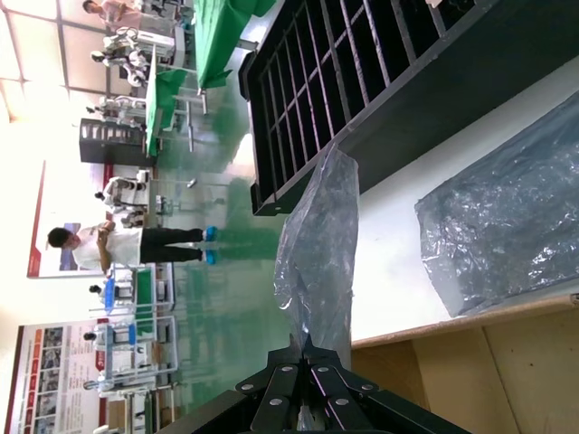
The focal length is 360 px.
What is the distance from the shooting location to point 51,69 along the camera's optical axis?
661.6cm

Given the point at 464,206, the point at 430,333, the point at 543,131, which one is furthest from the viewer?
the point at 464,206

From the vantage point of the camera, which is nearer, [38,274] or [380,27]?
[380,27]

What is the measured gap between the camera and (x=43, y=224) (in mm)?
6803

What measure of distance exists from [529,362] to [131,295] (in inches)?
265.08

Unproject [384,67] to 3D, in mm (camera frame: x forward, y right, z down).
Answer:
(419, 116, -175)

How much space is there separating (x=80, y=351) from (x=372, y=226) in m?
7.25

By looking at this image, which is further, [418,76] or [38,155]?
[38,155]

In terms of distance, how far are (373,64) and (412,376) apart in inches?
17.12

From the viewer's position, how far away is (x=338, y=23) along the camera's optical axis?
21.09 inches

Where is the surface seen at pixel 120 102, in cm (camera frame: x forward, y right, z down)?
(623.5, -294.1, -199.3)

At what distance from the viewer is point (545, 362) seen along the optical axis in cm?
36.2

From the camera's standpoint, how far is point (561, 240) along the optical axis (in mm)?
340

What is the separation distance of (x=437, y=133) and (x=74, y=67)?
7.99m

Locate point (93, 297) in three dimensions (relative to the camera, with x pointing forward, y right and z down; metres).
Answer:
(6.680, -3.667, 1.551)

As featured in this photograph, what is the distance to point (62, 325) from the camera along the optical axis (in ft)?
20.76

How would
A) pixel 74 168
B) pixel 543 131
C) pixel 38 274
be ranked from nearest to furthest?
pixel 543 131, pixel 38 274, pixel 74 168

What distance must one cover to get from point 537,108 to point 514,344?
0.845ft

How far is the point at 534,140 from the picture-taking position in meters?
0.37

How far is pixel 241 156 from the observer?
11.818 feet

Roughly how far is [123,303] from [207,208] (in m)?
2.82

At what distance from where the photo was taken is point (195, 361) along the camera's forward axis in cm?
488.8
